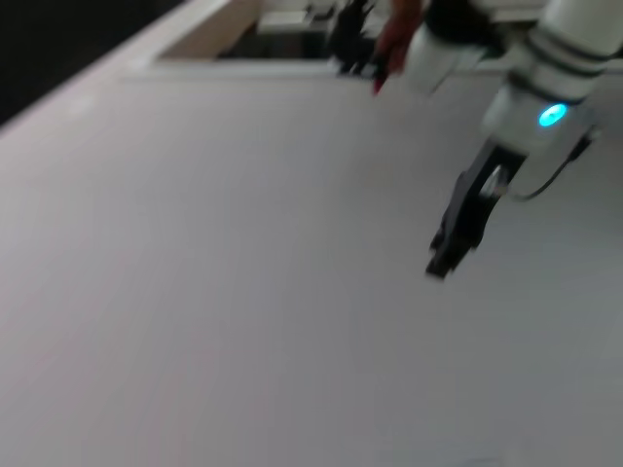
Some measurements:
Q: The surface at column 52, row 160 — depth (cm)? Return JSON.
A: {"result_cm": 119.1}
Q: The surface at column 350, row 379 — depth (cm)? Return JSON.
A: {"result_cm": 67.0}
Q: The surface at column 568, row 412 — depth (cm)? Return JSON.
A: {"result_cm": 61.8}
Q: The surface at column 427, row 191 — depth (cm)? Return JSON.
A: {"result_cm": 96.4}
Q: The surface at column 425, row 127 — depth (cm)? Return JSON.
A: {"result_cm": 114.0}
